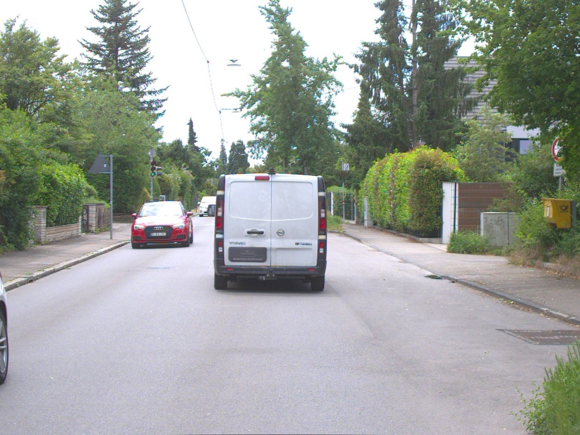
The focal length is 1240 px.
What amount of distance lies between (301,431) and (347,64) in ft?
197

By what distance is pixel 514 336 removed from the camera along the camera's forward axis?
46.9ft

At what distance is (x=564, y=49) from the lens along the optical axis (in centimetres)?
2177

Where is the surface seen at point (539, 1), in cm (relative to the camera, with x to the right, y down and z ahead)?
(465, -399, 2317)

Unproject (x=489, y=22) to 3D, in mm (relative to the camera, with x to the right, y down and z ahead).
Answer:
(3637, -3531, 22674)

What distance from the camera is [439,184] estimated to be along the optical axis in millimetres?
41934

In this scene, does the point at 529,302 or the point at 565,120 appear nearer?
the point at 529,302

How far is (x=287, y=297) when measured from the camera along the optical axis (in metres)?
19.8

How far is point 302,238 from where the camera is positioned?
19514mm

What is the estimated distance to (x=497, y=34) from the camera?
22.5m

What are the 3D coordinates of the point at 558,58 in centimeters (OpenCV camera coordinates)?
(467, -276, 2172)

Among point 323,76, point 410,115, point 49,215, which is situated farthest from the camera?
point 410,115

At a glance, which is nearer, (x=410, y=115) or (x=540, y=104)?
(x=540, y=104)

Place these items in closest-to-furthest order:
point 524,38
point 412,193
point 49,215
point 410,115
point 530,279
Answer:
point 524,38 → point 530,279 → point 49,215 → point 412,193 → point 410,115

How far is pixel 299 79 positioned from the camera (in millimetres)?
57304

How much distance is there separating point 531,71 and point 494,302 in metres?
5.14

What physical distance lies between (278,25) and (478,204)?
2826 cm

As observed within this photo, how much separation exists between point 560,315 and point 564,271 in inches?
306

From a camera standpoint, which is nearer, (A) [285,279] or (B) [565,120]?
(A) [285,279]

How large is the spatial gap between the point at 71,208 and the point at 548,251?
57.7 feet

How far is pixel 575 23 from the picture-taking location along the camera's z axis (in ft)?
71.3

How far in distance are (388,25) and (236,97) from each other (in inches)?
351

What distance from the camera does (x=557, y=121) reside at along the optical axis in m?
22.9
